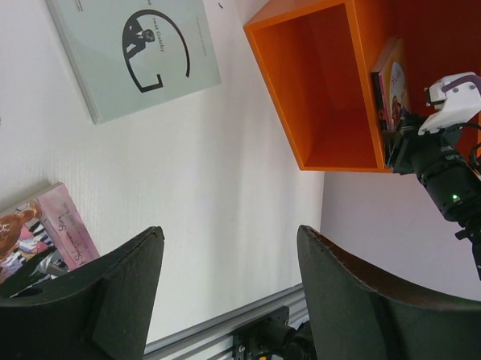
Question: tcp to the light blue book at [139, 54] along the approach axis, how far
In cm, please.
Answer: 28.9 centimetres

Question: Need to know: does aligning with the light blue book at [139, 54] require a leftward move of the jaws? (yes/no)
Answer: yes

